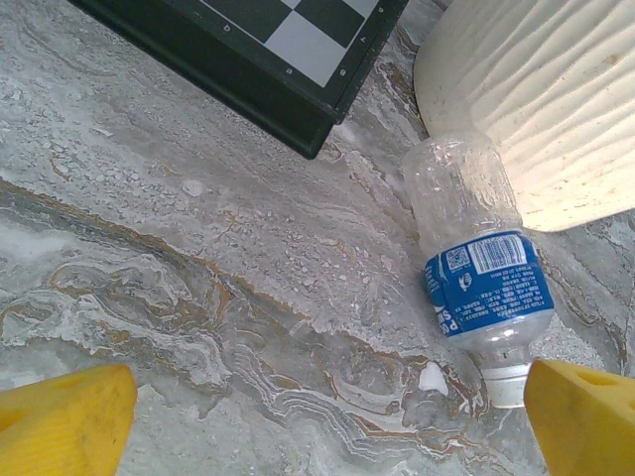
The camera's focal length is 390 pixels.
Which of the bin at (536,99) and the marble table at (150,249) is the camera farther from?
The bin

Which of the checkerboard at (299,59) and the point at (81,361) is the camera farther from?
The checkerboard at (299,59)

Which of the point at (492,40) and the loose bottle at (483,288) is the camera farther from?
The point at (492,40)

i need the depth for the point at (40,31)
20.7 centimeters

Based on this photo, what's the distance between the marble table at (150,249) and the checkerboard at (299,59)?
13.4 centimeters

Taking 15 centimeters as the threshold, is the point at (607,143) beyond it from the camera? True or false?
True

